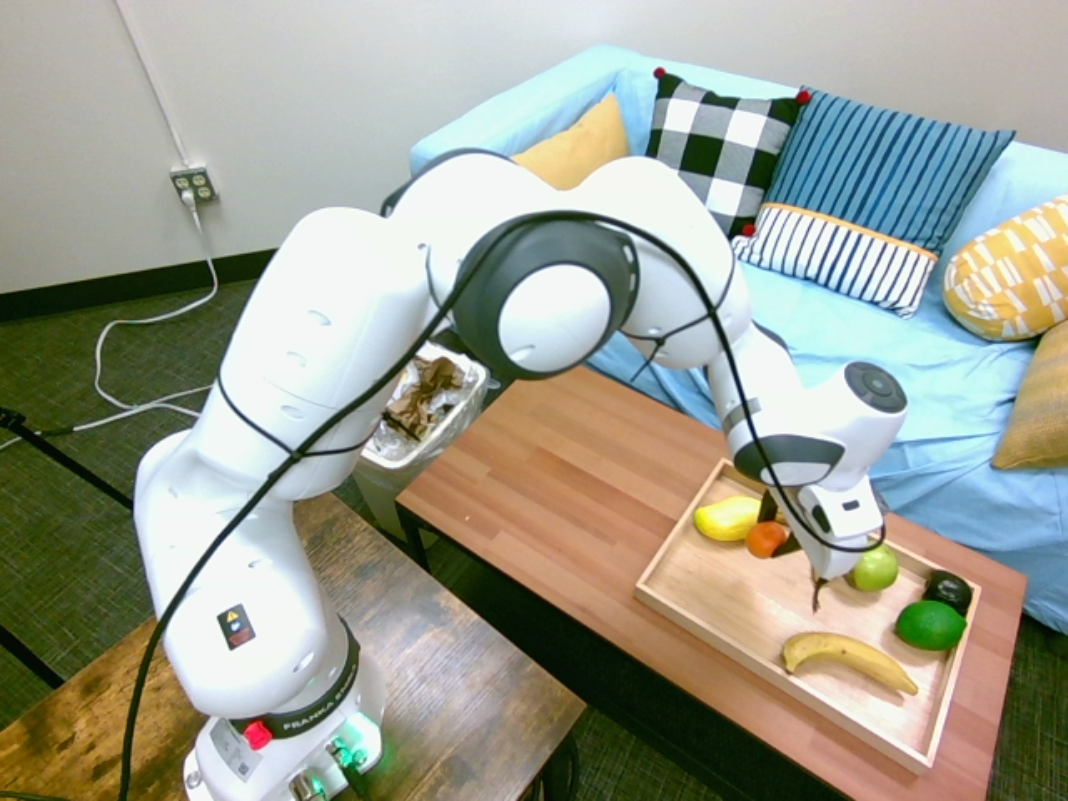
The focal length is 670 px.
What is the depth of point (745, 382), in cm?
73.8
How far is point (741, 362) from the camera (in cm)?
75.0
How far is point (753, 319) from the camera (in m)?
0.548
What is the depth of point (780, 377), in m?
0.733
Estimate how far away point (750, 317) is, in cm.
54.2
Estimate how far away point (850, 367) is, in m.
0.701
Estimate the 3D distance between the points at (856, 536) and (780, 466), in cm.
17.2
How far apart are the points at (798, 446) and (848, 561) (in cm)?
20.7
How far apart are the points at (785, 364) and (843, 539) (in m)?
0.216
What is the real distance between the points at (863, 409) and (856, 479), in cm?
12.2
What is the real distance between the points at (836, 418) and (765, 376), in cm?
8.7
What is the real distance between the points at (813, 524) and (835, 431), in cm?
18.3
